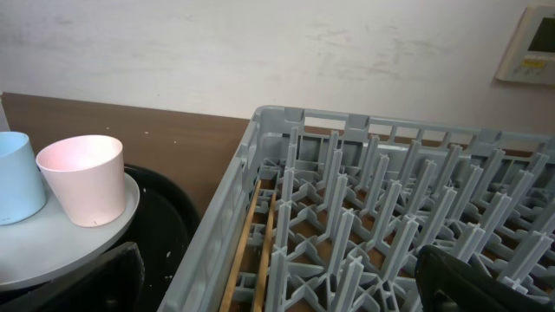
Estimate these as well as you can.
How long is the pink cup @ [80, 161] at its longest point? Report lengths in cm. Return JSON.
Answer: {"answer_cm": 10.1}
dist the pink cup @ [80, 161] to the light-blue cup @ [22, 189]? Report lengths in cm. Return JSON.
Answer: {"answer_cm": 6.3}
